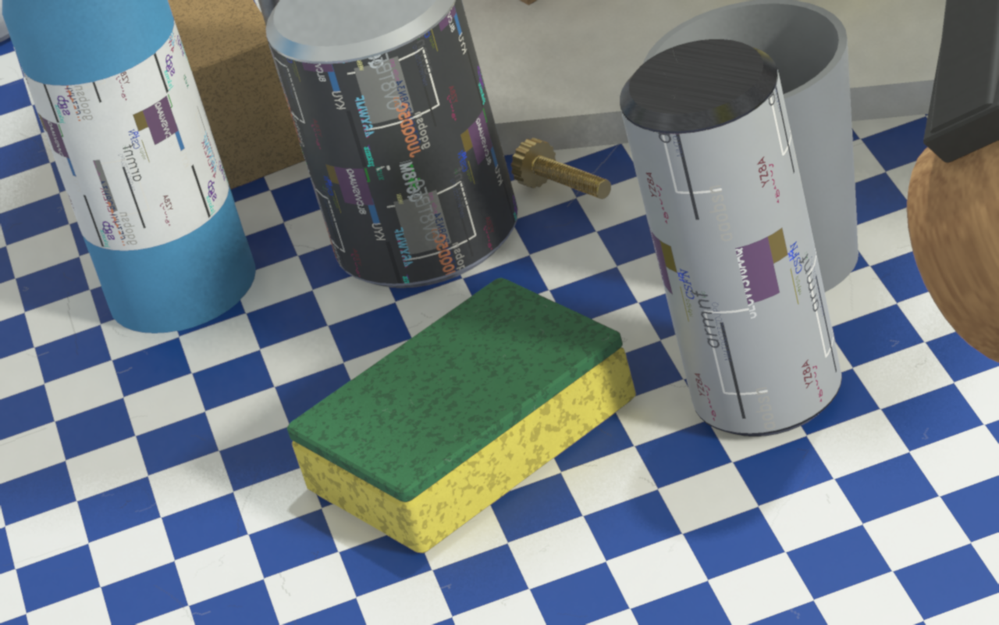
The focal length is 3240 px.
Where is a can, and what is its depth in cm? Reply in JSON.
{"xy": [395, 135], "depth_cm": 120.2}
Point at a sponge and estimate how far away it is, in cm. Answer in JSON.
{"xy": [461, 413], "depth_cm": 112.1}
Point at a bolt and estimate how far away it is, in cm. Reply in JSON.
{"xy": [545, 166], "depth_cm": 127.2}
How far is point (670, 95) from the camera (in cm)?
105.8
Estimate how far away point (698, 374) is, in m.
1.11
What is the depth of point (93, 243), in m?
1.25
